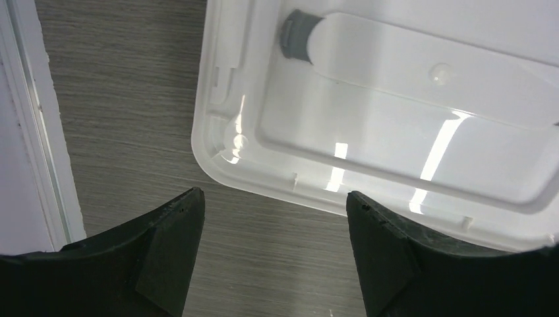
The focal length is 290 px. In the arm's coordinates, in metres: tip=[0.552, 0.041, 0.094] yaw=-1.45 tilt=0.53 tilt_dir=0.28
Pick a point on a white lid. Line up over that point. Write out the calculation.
White lid: pixel (410, 121)
Where the gripper would land: (284, 154)
Offset right in the image ≈ 0.085 m
Offset up in the image ≈ 0.026 m
Image right, in the arm's axes = (cos(yaw), sin(yaw)) = (cos(-1.45), sin(-1.45)) = (0.121, -0.993)
Image up, in the arm's axes = (-sin(yaw), cos(yaw)) = (0.993, 0.121)
Move = offset right × image right + offset up × image up = 0.085 × (0.121, -0.993) + 0.026 × (0.993, 0.121) = (0.036, -0.081) m
Target = tip + move = (0.552, 0.041) + (0.036, -0.081) = (0.588, -0.040) m
Distance to move = √(0.036² + (-0.081)²) = 0.089 m
Lined up to begin with (within 0.02 m)? 0.089 ≥ 0.02, so no
